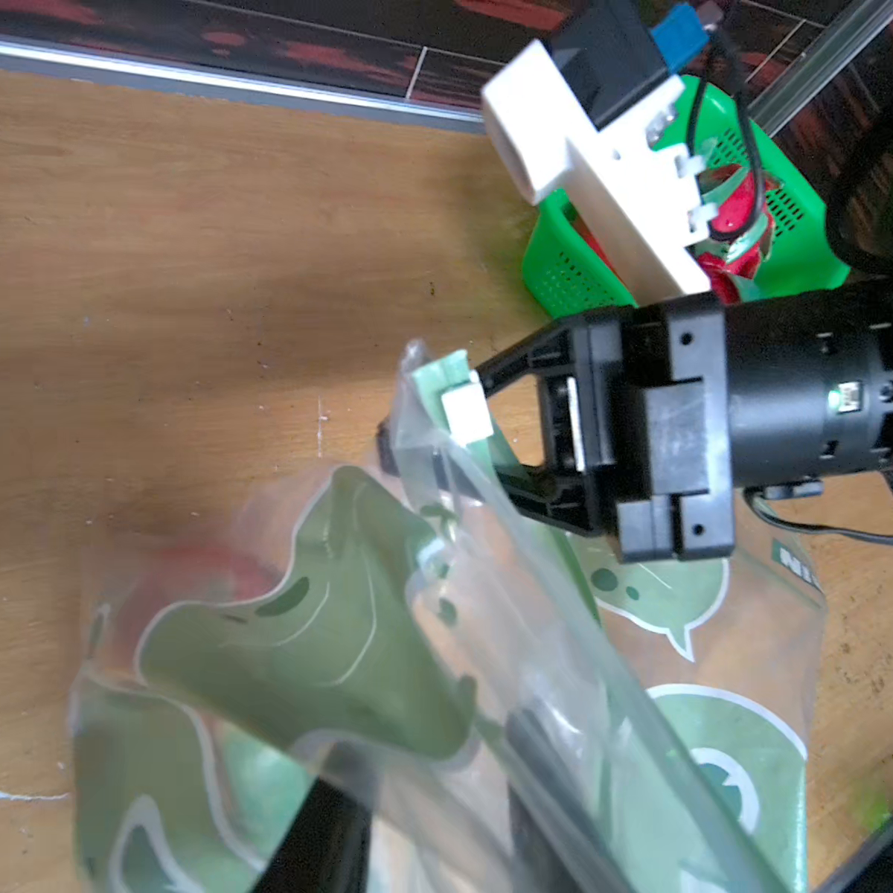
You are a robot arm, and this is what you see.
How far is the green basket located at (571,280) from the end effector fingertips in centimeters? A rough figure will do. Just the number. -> 39
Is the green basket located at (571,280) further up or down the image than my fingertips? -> up
